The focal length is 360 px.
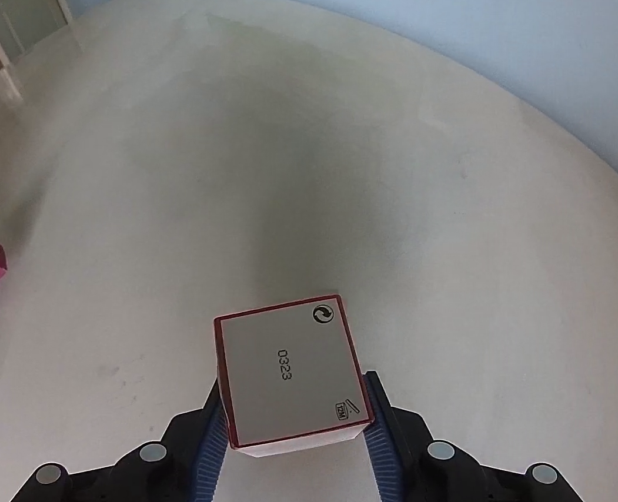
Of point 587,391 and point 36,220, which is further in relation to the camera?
point 36,220

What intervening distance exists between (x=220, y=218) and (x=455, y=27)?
0.293 meters

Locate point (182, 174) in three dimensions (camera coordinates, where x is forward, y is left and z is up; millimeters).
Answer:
(220, 81, 51)

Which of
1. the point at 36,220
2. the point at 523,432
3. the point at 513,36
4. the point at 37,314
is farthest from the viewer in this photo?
the point at 513,36

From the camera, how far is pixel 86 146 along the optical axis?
0.251 m

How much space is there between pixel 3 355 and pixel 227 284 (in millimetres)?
156

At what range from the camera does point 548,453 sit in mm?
121

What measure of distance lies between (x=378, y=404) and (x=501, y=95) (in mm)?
293

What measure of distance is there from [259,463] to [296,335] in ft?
0.231

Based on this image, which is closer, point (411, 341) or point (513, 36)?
point (411, 341)

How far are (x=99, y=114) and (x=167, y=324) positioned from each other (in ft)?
0.765

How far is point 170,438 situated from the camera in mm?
76

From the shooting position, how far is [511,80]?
0.272 metres

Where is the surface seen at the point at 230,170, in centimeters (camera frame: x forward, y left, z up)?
(21.8, 4.9, 5.1)

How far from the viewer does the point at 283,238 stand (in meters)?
0.188

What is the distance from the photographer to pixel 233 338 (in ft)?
0.337

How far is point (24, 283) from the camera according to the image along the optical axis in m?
0.183

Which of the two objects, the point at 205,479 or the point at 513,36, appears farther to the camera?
the point at 513,36

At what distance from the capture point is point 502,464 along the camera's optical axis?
0.122 m

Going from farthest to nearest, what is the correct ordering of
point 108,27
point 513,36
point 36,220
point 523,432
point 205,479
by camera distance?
point 108,27, point 513,36, point 36,220, point 523,432, point 205,479

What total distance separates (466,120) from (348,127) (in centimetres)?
9.2

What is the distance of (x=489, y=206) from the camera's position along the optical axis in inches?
7.73

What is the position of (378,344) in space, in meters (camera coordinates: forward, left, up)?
(0.156, -0.031, -0.041)
